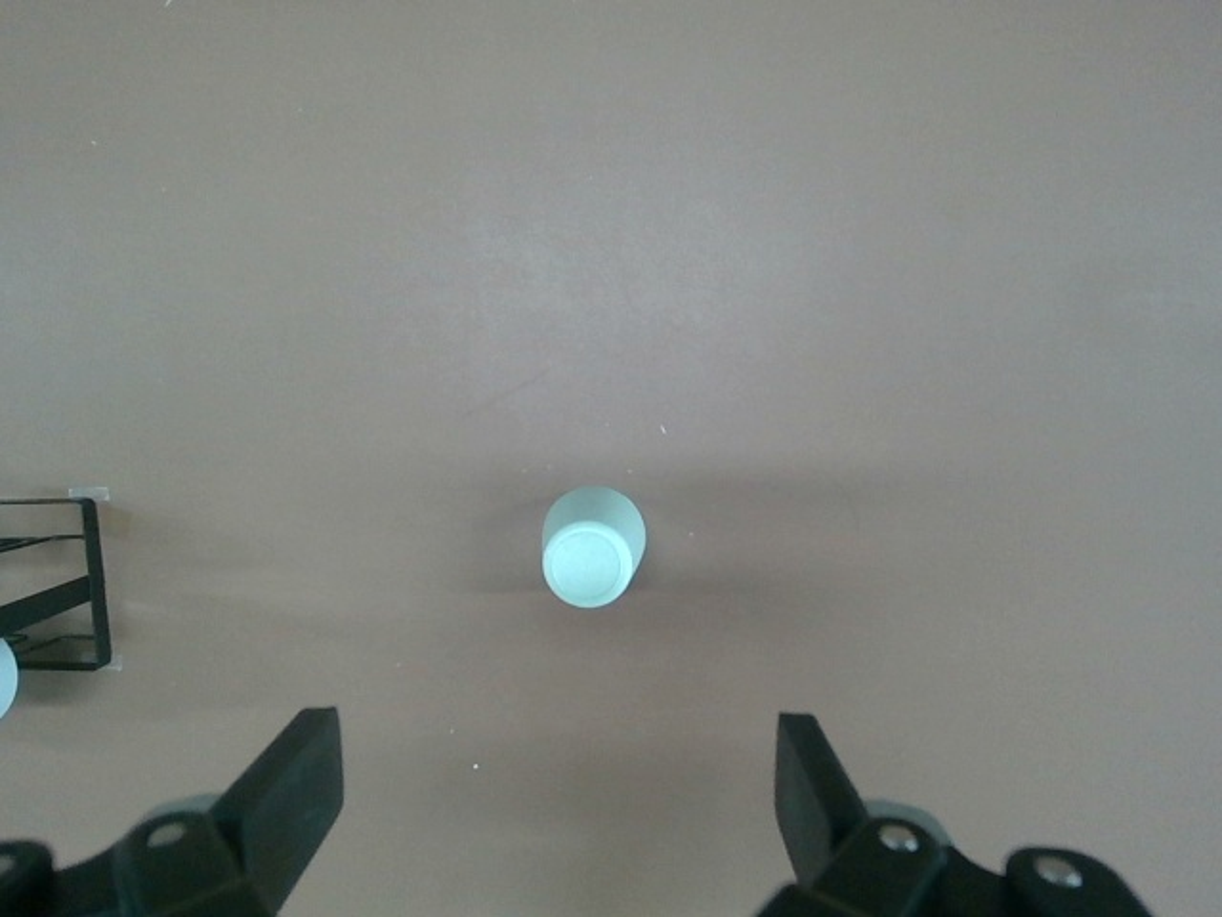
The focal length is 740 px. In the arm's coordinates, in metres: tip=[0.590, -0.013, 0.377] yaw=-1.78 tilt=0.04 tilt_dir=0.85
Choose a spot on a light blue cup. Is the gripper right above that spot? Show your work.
Light blue cup: at (592, 526)
Where the gripper would land: (611, 496)
Error right in the image ≈ -0.010 m
Error up in the image ≈ -0.010 m
Image right, in the arm's axes = (cos(yaw), sin(yaw)) = (cos(-1.78), sin(-1.78)) = (-0.208, -0.978)
Image up, in the arm's axes = (-sin(yaw), cos(yaw)) = (0.978, -0.208)
Move = error right * image right + error up * image up = -0.010 * (-0.208, -0.978) + (-0.010) * (0.978, -0.208) = (-0.008, 0.012) m
New position = tip + move = (0.590, -0.013) + (-0.008, 0.012) = (0.582, -0.001) m
Length of the move = sqrt((-0.008)^2 + 0.012^2) = 0.014 m
Lined up (within 0.02 m)? 0.014 < 0.02, so yes
